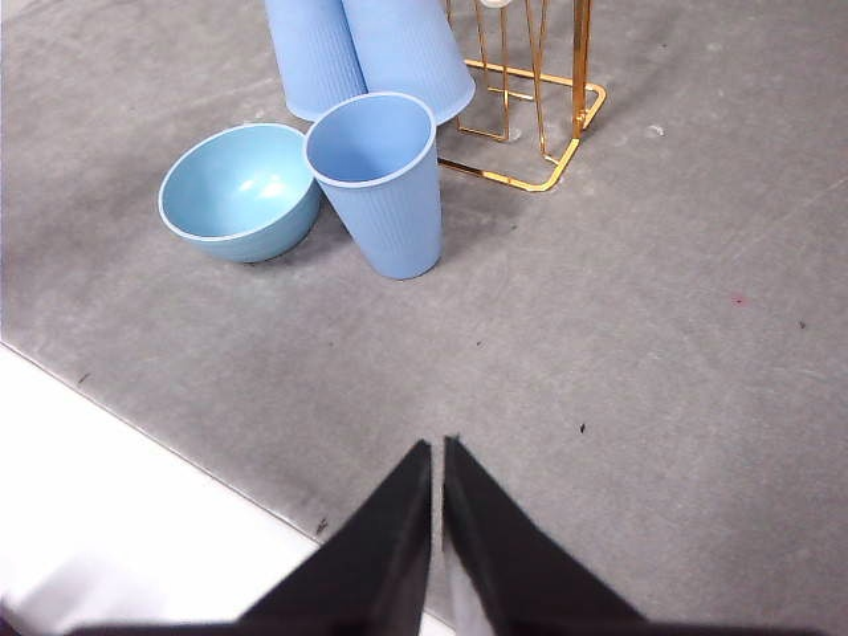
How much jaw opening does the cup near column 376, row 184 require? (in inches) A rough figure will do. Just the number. 3
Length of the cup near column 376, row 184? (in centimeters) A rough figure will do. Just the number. 12
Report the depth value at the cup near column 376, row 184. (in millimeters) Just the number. 336
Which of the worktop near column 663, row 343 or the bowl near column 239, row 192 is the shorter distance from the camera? worktop
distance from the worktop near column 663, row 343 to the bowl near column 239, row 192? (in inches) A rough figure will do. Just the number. 14
